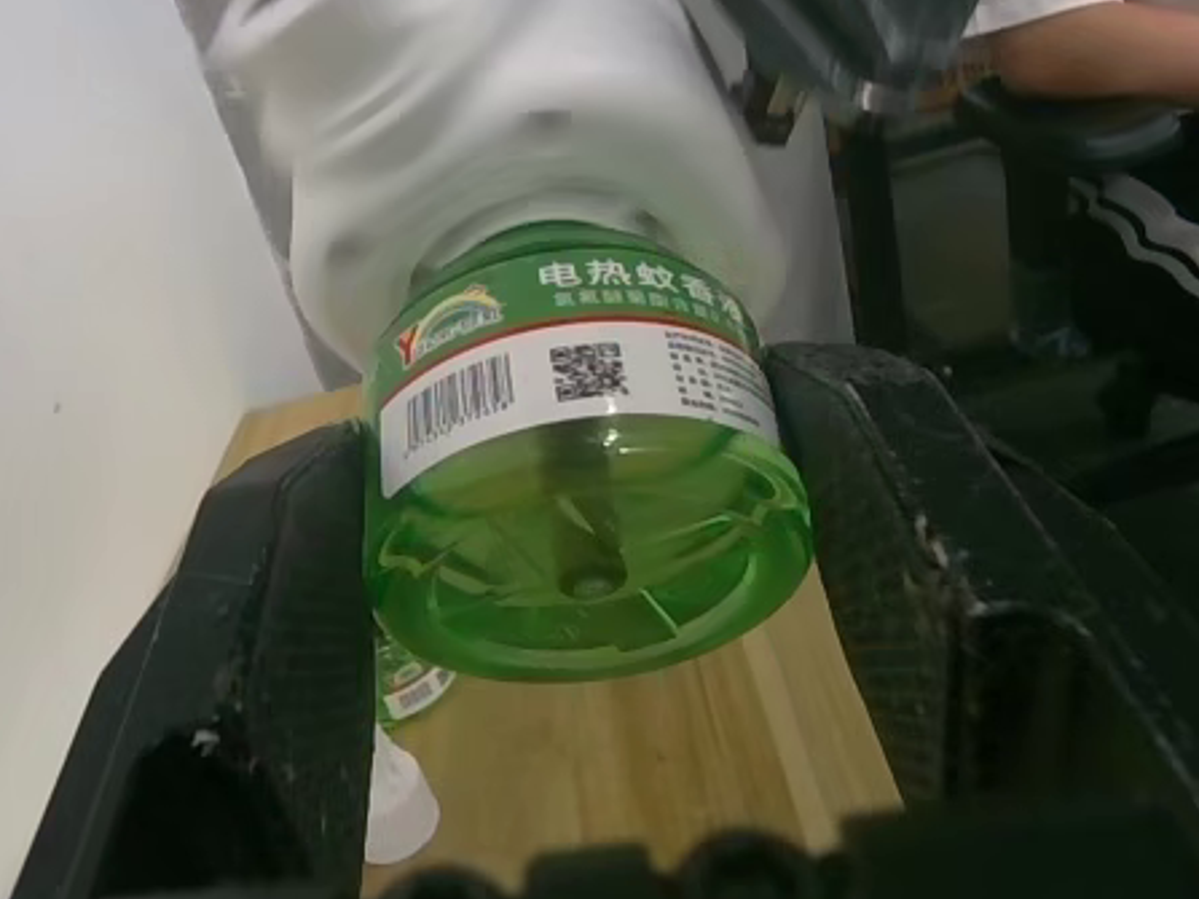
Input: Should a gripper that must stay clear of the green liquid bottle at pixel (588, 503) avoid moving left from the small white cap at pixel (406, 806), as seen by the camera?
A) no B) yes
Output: A
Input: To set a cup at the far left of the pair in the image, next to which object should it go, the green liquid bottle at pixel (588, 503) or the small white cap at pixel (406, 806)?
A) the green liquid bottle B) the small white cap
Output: B
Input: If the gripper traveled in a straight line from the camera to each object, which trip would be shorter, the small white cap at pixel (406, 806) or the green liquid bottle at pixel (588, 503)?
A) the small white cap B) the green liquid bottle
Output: B
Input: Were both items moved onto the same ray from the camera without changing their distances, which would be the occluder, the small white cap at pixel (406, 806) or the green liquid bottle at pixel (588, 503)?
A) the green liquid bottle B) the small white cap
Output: A
